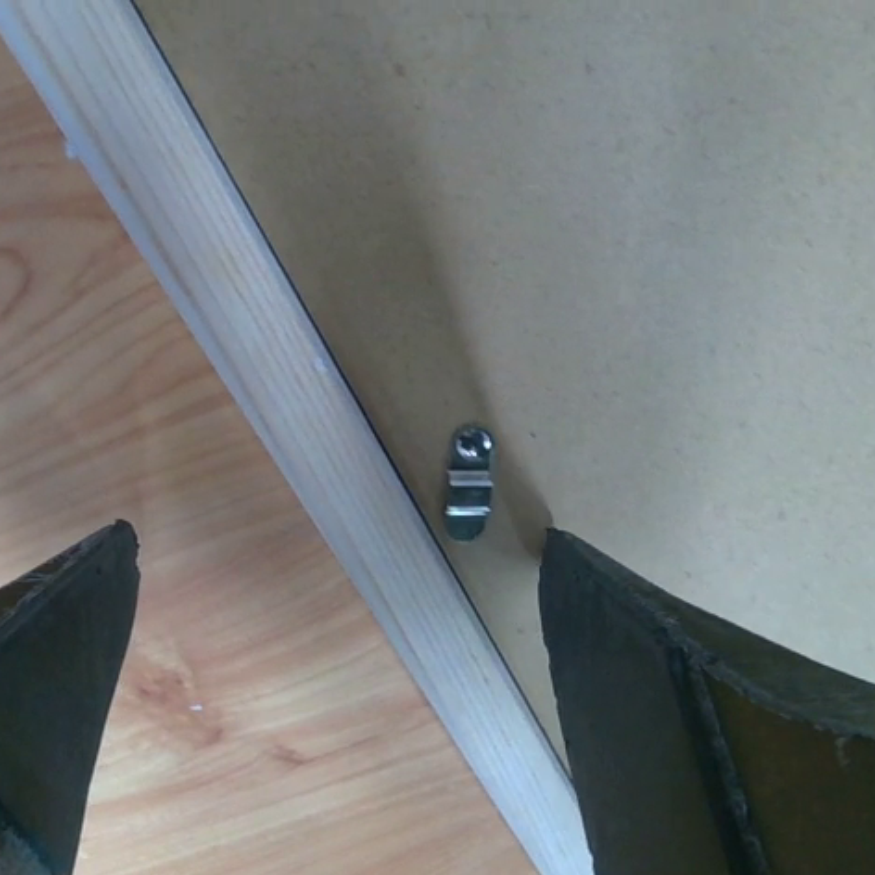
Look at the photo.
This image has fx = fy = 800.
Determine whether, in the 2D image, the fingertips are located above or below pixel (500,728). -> Above.
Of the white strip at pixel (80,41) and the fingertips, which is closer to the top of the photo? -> The white strip at pixel (80,41).
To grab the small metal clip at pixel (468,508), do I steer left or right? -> Right.
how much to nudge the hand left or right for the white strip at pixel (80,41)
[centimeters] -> Left by 3.6 centimeters.
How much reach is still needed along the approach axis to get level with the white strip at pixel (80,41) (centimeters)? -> 3.7 centimeters.
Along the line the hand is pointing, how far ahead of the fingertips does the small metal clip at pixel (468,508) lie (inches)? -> 0.3 inches.
